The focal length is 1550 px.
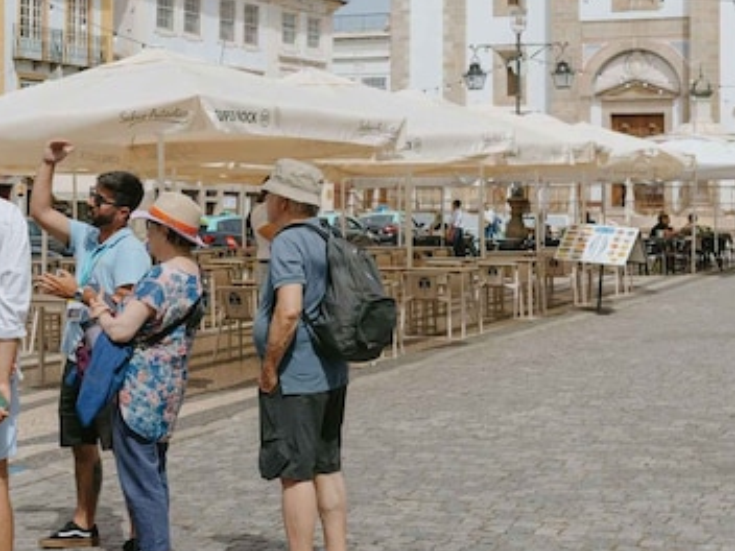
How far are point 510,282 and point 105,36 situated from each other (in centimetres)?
3208

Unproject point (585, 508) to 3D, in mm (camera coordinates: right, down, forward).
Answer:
(1007, 1083, 7509)

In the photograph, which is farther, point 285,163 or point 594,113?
point 594,113

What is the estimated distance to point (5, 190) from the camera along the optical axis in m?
33.0

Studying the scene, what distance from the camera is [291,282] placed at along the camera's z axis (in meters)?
5.50

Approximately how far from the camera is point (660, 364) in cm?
1406

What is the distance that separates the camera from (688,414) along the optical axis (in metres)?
10.8

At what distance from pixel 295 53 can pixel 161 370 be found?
184 ft

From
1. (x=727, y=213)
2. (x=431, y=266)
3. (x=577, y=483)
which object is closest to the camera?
(x=577, y=483)

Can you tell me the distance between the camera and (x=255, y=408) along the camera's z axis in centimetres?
1116

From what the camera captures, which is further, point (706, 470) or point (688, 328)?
point (688, 328)

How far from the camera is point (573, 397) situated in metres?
11.7

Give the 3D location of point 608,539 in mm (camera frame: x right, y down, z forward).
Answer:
(1013, 1118, 6849)

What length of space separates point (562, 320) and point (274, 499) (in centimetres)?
1219

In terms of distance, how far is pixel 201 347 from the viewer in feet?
52.0

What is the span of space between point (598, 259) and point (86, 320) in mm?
14148

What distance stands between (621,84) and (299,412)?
52660mm

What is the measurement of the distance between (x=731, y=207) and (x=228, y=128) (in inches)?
1660

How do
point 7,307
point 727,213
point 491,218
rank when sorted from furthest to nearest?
1. point 727,213
2. point 491,218
3. point 7,307

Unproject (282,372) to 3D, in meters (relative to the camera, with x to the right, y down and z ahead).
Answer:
(-0.30, 0.35, 5.59)

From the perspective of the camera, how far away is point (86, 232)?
6.45m

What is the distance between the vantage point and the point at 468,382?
41.5ft

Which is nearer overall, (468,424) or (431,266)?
(468,424)
